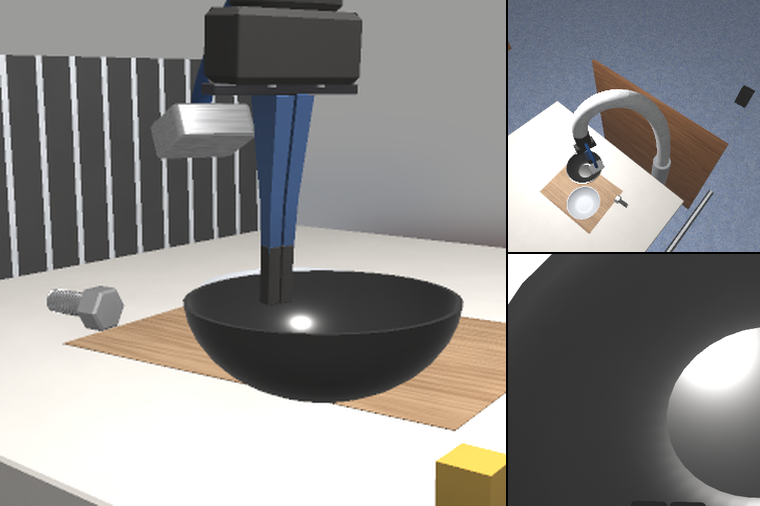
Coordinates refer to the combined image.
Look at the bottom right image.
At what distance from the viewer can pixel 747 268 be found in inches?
5.09

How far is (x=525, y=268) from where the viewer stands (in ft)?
0.485

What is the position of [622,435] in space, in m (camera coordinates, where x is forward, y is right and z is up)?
(0.161, -0.004, -0.020)

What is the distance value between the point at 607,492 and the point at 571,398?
4.2 centimetres

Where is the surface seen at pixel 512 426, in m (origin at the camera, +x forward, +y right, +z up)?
(0.128, -0.034, -0.013)

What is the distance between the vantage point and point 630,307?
13.1 cm

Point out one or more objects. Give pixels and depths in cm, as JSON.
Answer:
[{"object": "bowl", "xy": [684, 384], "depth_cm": 15.5}]

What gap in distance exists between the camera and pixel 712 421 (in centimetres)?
16.0

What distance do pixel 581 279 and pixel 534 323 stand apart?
0.050ft

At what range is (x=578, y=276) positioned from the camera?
0.105m

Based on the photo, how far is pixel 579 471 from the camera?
155mm

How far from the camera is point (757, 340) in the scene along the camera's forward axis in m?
0.146

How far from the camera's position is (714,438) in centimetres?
16.3
